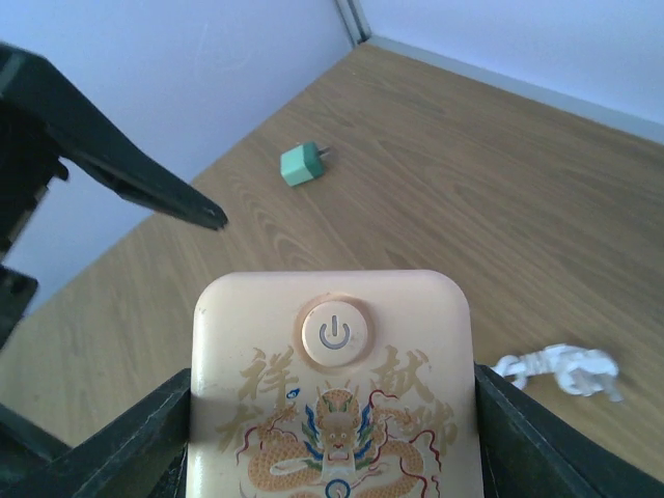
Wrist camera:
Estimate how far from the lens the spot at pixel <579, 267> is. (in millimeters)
~299 mm

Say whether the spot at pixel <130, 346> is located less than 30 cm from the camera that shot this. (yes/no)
no

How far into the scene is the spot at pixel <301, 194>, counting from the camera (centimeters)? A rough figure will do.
~48 cm

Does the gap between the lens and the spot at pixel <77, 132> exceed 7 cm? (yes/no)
yes

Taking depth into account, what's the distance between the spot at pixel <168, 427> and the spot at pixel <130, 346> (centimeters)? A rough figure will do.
~44 cm

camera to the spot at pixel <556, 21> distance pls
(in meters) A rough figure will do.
~0.35 m

